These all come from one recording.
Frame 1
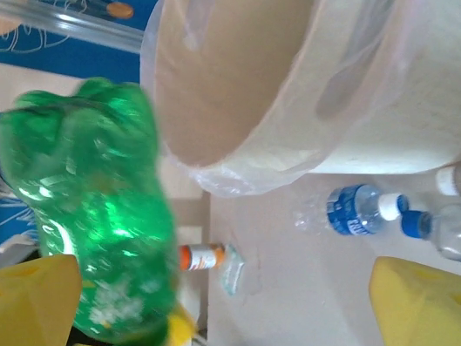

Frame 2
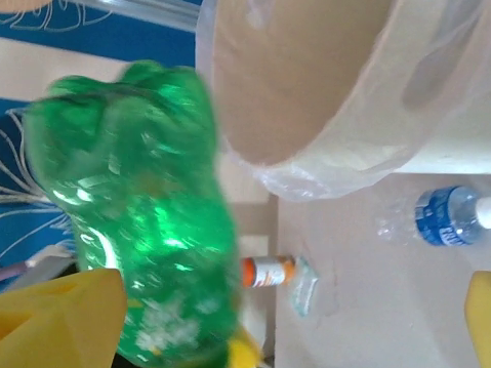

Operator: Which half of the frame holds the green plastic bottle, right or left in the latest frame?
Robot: left
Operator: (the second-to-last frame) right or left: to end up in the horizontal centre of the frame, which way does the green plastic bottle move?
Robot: right
